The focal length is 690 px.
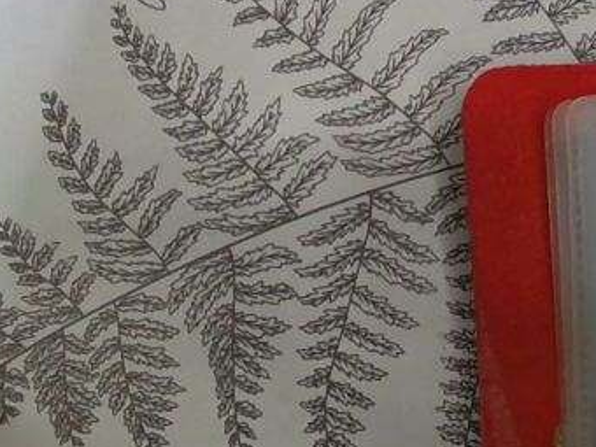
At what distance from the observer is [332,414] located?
4.05 inches

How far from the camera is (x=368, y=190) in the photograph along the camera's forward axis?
0.106 meters

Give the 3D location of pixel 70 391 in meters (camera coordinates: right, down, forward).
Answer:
(-0.035, 0.026, 0.103)

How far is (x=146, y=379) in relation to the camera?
0.339 ft

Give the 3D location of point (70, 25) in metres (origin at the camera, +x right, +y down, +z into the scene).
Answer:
(-0.037, -0.032, 0.109)

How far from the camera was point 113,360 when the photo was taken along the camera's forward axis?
103 millimetres

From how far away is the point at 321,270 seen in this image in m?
0.105

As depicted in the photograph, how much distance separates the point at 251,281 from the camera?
0.105m

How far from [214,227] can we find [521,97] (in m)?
0.050

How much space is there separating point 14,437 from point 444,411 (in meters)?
0.065

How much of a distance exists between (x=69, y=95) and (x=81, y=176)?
1.3 cm

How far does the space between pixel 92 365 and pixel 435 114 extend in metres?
0.066

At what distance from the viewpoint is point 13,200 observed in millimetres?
106

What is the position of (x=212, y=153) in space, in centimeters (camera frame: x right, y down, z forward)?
(-1.3, -1.1, 10.7)

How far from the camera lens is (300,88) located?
0.108 meters

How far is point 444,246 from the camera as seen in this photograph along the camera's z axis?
10.5 cm

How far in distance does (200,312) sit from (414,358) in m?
0.033

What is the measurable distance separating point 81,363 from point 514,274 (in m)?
0.066
